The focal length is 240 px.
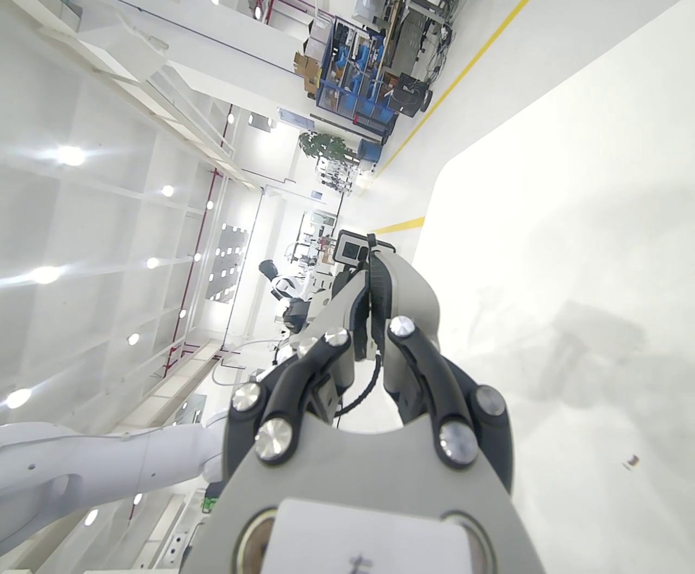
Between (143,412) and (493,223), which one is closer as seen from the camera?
(493,223)

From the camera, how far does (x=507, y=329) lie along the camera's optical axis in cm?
29.1

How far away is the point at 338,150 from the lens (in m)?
5.251

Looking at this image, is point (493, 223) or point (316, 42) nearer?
point (493, 223)

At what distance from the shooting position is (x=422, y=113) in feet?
10.315

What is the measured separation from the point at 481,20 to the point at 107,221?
5885 mm

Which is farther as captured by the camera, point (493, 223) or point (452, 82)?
point (452, 82)

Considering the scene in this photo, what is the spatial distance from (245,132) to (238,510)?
8203mm

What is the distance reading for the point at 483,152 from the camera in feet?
1.501

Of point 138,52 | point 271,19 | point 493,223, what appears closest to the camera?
point 493,223

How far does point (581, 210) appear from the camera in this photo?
249 millimetres

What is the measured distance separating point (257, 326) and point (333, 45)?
6522 millimetres

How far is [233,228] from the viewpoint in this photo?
6829mm

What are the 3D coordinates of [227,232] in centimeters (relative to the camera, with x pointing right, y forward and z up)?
(-396.0, 678.5, 100.1)

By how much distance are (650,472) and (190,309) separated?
7999 mm

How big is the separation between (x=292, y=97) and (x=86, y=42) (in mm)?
2526

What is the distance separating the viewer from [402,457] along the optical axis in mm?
55

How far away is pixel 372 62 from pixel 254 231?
5072mm

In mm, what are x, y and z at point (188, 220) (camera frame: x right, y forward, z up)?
(-4541, 6099, 1200)

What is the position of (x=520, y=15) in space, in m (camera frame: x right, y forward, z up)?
(1.036, 1.645, 1.722)

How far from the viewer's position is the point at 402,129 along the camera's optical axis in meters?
3.929

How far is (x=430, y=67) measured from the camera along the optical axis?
3.116 m

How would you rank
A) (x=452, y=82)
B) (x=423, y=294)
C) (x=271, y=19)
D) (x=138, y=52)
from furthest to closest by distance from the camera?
(x=271, y=19) > (x=138, y=52) > (x=452, y=82) > (x=423, y=294)
